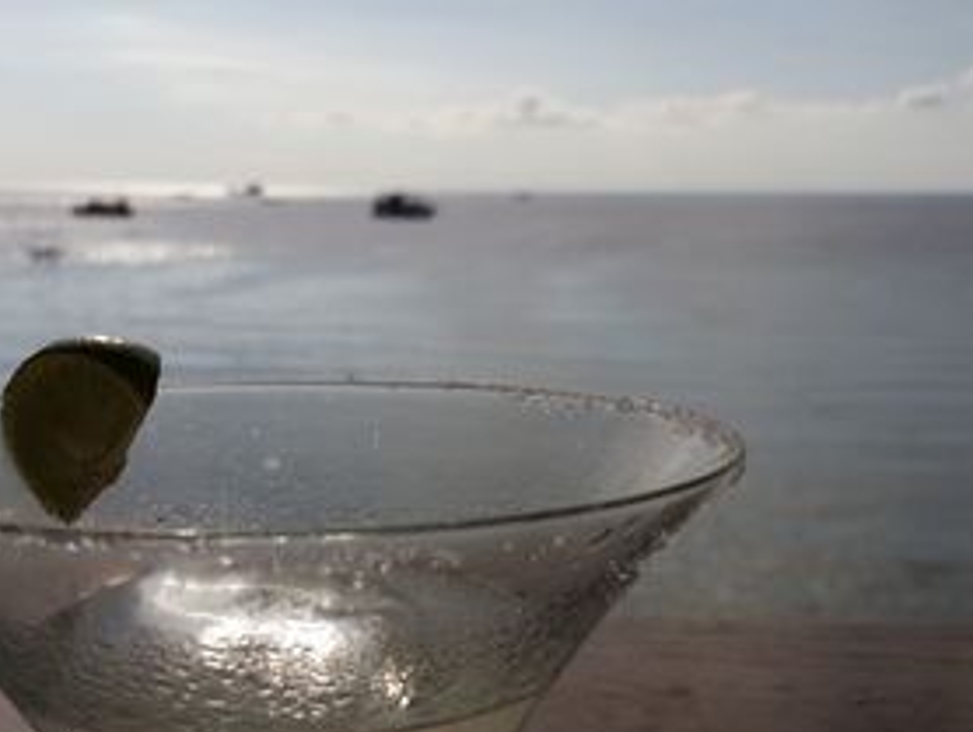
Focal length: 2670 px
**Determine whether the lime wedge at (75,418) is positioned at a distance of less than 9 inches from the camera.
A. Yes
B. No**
B.

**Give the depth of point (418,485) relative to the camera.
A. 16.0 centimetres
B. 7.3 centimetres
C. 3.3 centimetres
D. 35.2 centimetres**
D.

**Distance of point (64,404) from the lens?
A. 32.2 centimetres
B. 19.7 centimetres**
A.

